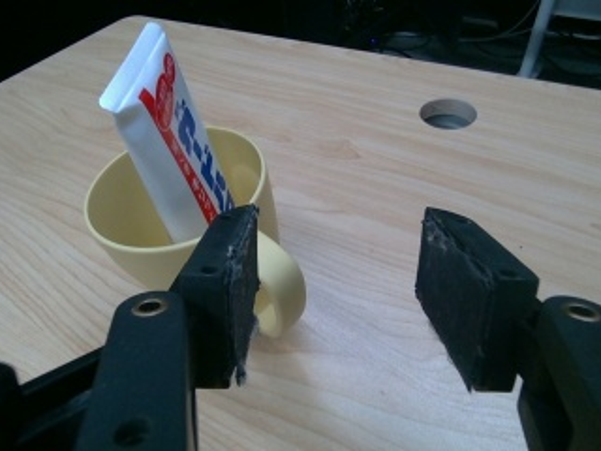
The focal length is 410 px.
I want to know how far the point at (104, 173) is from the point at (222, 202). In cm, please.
6.3
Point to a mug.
(138, 260)
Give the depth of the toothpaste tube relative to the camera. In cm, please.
15.4
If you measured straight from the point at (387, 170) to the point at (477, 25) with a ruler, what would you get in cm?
189.9
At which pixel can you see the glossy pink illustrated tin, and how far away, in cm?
Glossy pink illustrated tin not visible.
